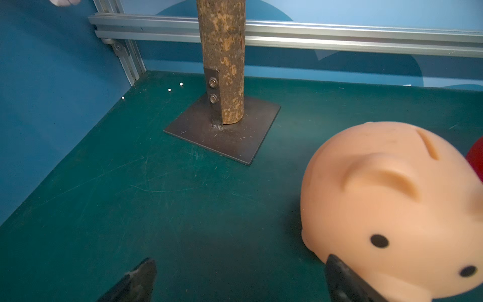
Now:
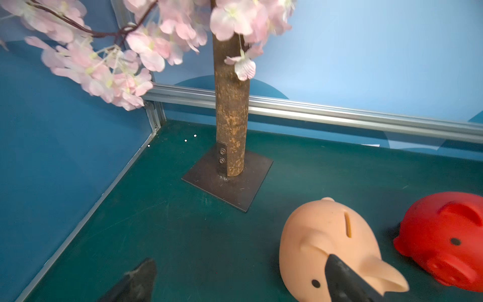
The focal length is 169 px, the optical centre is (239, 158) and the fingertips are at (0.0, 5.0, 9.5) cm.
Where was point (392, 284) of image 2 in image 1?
out of view
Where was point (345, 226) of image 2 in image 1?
[424, 145]
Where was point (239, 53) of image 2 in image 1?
out of view
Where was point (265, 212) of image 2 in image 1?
[275, 164]
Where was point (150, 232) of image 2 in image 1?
[121, 195]
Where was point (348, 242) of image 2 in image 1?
[436, 166]
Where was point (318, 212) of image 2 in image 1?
[368, 132]
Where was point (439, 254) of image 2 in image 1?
out of view
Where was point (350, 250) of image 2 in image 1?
[444, 178]
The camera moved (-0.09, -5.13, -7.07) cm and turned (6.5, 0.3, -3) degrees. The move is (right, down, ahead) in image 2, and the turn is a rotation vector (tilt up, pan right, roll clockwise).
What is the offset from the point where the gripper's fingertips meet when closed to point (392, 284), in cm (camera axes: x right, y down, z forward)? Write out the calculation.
Same point in image 1: out of view, so can't triangulate
Depth by eye ≈ 12.8 cm
Right of the camera ≈ 11.7 cm
Down from the camera ≈ 9.0 cm
Offset = (right, down, depth) - fingertips = (11.7, 9.0, 12.8) - (0.0, 5.0, 9.5) = (11.7, 4.0, 3.3) cm
If I closed now, would that point be between the fingertips? no
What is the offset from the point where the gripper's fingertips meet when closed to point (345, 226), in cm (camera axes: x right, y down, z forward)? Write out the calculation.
Same point in image 1: (424, 145)
Lens distortion: small
Without the rotation = (424, 145) rotated by (-6.5, -0.3, 3) degrees = (422, 174)
Disparity in x = 422 - 345 = 77 px
Pixels from centre = 422 - 239 = 183 px
Depth = (focal length * move right - pixels from centre * move ahead) / disparity = (169 * (-0.09) - 183 * (-7.07)) / 77 = (-15.21 - (-1293.81)) / 77 = 1278.6 / 77 = 16.6 cm
Right of the camera ≈ 10.5 cm
Down from the camera ≈ 6.2 cm
Offset = (right, down, depth) - fingertips = (10.5, 6.2, 16.6) - (0.0, 5.0, 9.5) = (10.5, 1.2, 7.1) cm
If I closed now, would that point be between the fingertips? no
